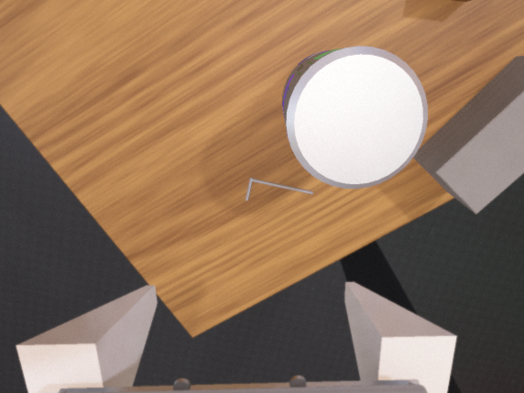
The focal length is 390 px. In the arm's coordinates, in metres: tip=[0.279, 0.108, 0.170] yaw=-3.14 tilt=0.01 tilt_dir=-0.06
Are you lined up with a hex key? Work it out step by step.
Hex key: at (273, 184)
Spot straight below the gripper: (261, 185)
Gap right in the picture ~ 0.010 m
Gap up in the picture ~ 0.002 m
Picture right, in the arm's axes = (cos(yaw), sin(yaw)) = (cos(-3.14), sin(-3.14)) = (-1.000, -0.002)
Picture up, in the arm's axes = (-sin(yaw), cos(yaw)) = (0.002, -1.000)
Move = gap right * picture right + gap up * picture up = 0.010 * (-1.000, -0.002) + 0.002 * (0.002, -1.000) = (-0.010, -0.002) m
New position = tip + move = (0.279, 0.108) + (-0.010, -0.002) = (0.269, 0.106) m
Distance to move = sqrt((-0.010)**2 + (-0.002)**2) = 0.010 m
Lined up (within 0.02 m)? 0.010 < 0.02, so yes
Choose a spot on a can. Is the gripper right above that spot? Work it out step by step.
Can: at (354, 115)
Spot straight below the gripper: (261, 185)
Gap right in the picture ~ 0.052 m
Gap up in the picture ~ 0.073 m
Picture right, in the arm's axes = (cos(yaw), sin(yaw)) = (cos(-3.14), sin(-3.14)) = (-1.000, -0.002)
Picture up, in the arm's axes = (-sin(yaw), cos(yaw)) = (0.002, -1.000)
Move = gap right * picture right + gap up * picture up = 0.052 * (-1.000, -0.002) + 0.073 * (0.002, -1.000) = (-0.052, -0.073) m
New position = tip + move = (0.279, 0.108) + (-0.052, -0.073) = (0.227, 0.035) m
Distance to move = sqrt((-0.052)**2 + (-0.073)**2) = 0.090 m
Lined up (within 0.02 m)? 0.090 >= 0.02, so no
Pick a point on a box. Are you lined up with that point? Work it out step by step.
Box: at (503, 129)
Spot straight below the gripper: (261, 185)
Gap right in the picture ~ 0.166 m
Gap up in the picture ~ 0.056 m
Picture right, in the arm's axes = (cos(yaw), sin(yaw)) = (cos(-3.14), sin(-3.14)) = (-1.000, -0.002)
Picture up, in the arm's axes = (-sin(yaw), cos(yaw)) = (0.002, -1.000)
Move = gap right * picture right + gap up * picture up = 0.166 * (-1.000, -0.002) + 0.056 * (0.002, -1.000) = (-0.166, -0.056) m
New position = tip + move = (0.279, 0.108) + (-0.166, -0.056) = (0.113, 0.052) m
Distance to move = sqrt((-0.166)**2 + (-0.056)**2) = 0.175 m
Lined up (within 0.02 m)? 0.175 >= 0.02, so no
